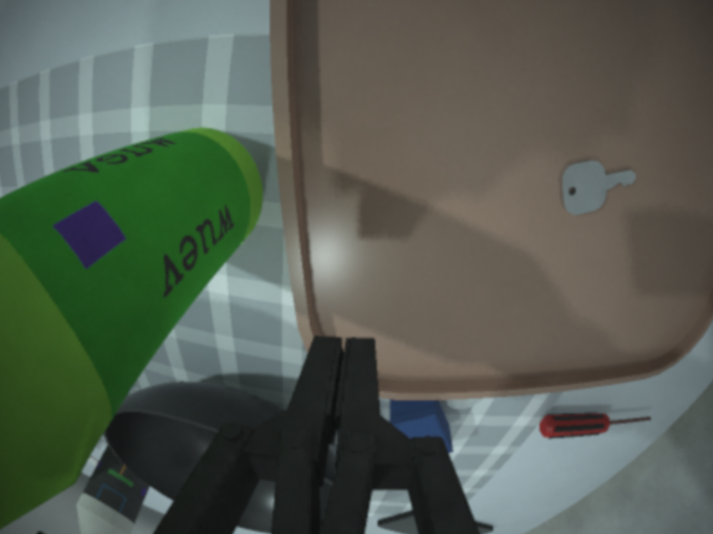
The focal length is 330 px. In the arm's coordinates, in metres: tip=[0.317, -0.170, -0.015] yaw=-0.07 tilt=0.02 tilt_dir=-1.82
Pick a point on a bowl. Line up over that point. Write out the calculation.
Bowl: at (181, 445)
Going straight down, the gripper lands at: (356, 276)
Error right in the picture ≈ -0.147 m
Error up in the picture ≈ -0.158 m
Picture right, in the arm's axes = (cos(yaw), sin(yaw)) = (cos(-0.07), sin(-0.07)) = (0.998, -0.070)
Picture up, in the arm's axes = (-sin(yaw), cos(yaw)) = (0.070, 0.998)
Move = error right × picture right + error up × picture up = -0.147 × (0.998, -0.070) + (-0.158) × (0.070, 0.998) = (-0.158, -0.147) m
New position = tip + move = (0.317, -0.170) + (-0.158, -0.147) = (0.159, -0.317) m
Length of the move = √((-0.158)² + (-0.147)²) = 0.216 m
Lined up before the move (within 0.02 m)? 0.216 ≥ 0.02, so no
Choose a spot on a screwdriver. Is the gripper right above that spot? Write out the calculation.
Screwdriver: at (579, 424)
Going straight down, the gripper lands at: (356, 276)
Error right in the picture ≈ 0.160 m
Error up in the picture ≈ -0.113 m
Picture right, in the arm's axes = (cos(yaw), sin(yaw)) = (cos(-0.07), sin(-0.07)) = (0.998, -0.070)
Picture up, in the arm's axes = (-sin(yaw), cos(yaw)) = (0.070, 0.998)
Move = error right × picture right + error up × picture up = 0.160 × (0.998, -0.070) + (-0.113) × (0.070, 0.998) = (0.152, -0.124) m
New position = tip + move = (0.317, -0.170) + (0.152, -0.124) = (0.469, -0.294) m
Length of the move = √(0.152² + (-0.124)²) = 0.196 m
Lined up (within 0.02 m)? 0.196 ≥ 0.02, so no
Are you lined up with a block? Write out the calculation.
Block: at (420, 419)
Going straight down, the gripper lands at: (356, 276)
Error right in the picture ≈ 0.036 m
Error up in the picture ≈ -0.079 m
Picture right, in the arm's axes = (cos(yaw), sin(yaw)) = (cos(-0.07), sin(-0.07)) = (0.998, -0.070)
Picture up, in the arm's axes = (-sin(yaw), cos(yaw)) = (0.070, 0.998)
Move = error right × picture right + error up × picture up = 0.036 × (0.998, -0.070) + (-0.079) × (0.070, 0.998) = (0.030, -0.081) m
New position = tip + move = (0.317, -0.170) + (0.030, -0.081) = (0.347, -0.251) m
Length of the move = √(0.030² + (-0.081)²) = 0.086 m
Lined up (within 0.02 m)? 0.086 ≥ 0.02, so no
